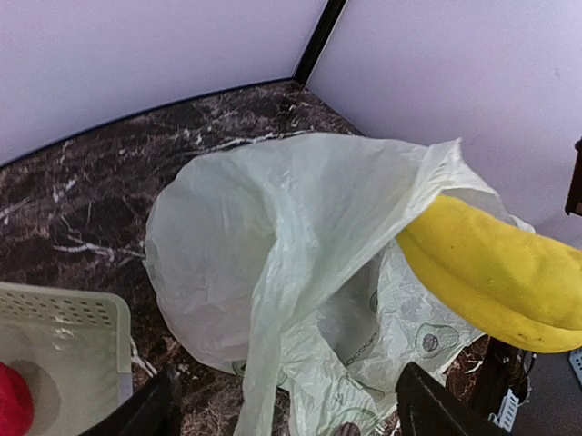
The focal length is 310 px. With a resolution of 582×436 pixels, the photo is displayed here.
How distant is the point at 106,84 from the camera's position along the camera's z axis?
1.347 feet

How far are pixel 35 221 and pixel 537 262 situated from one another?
469 mm

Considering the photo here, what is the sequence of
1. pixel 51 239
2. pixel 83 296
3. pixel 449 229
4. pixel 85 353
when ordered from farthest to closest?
pixel 51 239
pixel 85 353
pixel 83 296
pixel 449 229

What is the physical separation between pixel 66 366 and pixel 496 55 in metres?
0.84

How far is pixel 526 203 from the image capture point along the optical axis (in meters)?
0.54

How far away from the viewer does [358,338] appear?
343 mm

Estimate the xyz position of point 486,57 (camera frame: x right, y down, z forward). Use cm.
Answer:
(41.9, -33.2, 48.6)

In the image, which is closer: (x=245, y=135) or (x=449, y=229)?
(x=449, y=229)

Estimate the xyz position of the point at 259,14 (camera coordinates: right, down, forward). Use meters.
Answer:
(-0.047, -0.410, 0.533)

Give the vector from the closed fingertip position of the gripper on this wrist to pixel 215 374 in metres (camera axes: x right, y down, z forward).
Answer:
(-0.073, 0.107, 0.198)

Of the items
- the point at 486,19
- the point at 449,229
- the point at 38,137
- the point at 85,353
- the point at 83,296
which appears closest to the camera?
the point at 449,229

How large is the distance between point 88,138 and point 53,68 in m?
0.13

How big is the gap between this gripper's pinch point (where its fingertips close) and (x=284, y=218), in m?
0.08

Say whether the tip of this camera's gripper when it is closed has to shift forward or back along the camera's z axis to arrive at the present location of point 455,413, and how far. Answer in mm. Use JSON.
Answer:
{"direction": "back", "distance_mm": 35}

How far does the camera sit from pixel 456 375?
15.06 inches

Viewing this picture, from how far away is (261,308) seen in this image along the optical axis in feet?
0.45

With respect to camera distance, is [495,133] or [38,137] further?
[495,133]

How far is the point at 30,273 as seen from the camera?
27.0cm

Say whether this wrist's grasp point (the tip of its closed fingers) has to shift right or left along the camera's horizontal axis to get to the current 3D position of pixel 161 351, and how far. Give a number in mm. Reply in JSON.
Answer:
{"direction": "left", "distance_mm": 128}

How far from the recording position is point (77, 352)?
0.809 ft

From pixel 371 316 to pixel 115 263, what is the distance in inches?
12.05

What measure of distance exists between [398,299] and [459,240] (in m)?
0.23

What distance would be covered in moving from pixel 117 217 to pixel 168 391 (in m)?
0.33

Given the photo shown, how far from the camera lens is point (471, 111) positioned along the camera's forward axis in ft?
1.83

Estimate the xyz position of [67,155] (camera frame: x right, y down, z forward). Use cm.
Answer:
(-31.8, -9.4, 37.9)

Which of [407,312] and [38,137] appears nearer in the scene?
[407,312]

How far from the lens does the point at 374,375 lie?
296 mm
